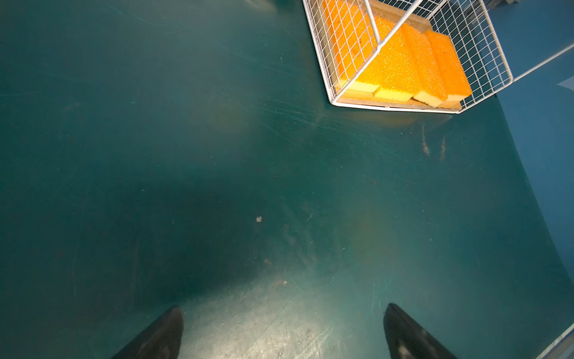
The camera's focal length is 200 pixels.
**Question:** Depth to the point at x=180, y=200, please. Use a full sentence.
**Answer:** In camera coordinates, the point at x=180, y=200 has a depth of 174 mm.

**Question:** distance from the point at x=401, y=42 to the point at x=410, y=113? Use a full sentence.
**Answer:** The estimated distance from the point at x=410, y=113 to the point at x=401, y=42 is 97 mm.

**Question:** Kindly provide the distance between the point at x=333, y=213 and the point at x=53, y=297. Use a full sentence.
**Answer:** The estimated distance from the point at x=53, y=297 to the point at x=333, y=213 is 235 mm.

**Question:** What's the range from the camera to the point at x=333, y=213? Use a full sentence.
**Answer:** The photo places the point at x=333, y=213 at a depth of 229 mm.

**Question:** Which one's nearer, the point at x=152, y=80 or the point at x=410, y=113? Use a full sentence.
**Answer:** Between the point at x=152, y=80 and the point at x=410, y=113, the one that comes first in depth is the point at x=152, y=80.

**Question:** Quick one: depth of the point at x=444, y=128? Use a full sentence.
**Answer:** The photo places the point at x=444, y=128 at a depth of 353 mm.

**Question:** Would you say the point at x=53, y=297 is behind the point at x=401, y=42, depth-wise, from the camera's view?
**Answer:** nope

